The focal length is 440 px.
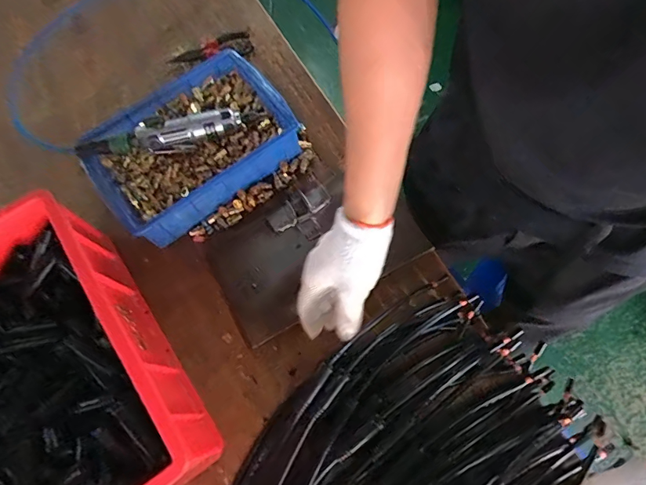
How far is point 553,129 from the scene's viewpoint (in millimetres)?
346

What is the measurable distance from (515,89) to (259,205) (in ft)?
1.446

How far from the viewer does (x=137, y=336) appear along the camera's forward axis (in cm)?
58.8

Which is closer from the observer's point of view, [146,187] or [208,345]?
[208,345]

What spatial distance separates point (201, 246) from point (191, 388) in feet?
0.685

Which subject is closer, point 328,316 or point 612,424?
point 328,316

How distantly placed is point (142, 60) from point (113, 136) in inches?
9.09

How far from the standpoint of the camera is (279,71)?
2.653 feet

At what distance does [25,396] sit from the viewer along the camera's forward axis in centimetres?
54.2

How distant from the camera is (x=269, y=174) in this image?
0.709 metres

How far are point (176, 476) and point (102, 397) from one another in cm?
15.2

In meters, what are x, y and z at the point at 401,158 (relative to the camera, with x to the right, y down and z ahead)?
(0.080, -0.086, 0.438)

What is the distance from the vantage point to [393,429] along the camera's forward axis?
0.529 meters

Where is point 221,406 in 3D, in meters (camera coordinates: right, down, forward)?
(-0.137, 0.222, 0.600)

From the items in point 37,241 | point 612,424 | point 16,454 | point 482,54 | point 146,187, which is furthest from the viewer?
point 612,424

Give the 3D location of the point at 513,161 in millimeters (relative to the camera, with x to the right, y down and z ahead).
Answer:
(182, -78, 406)

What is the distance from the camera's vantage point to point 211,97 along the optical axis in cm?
72.5

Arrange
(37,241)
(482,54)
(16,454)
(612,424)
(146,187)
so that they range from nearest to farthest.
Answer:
(482,54) → (16,454) → (37,241) → (146,187) → (612,424)

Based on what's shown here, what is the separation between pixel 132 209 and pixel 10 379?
0.880 ft

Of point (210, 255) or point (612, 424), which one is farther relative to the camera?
point (612, 424)

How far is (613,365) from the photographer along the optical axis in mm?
1239

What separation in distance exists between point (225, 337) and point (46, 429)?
0.732 feet

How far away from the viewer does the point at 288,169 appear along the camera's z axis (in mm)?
717
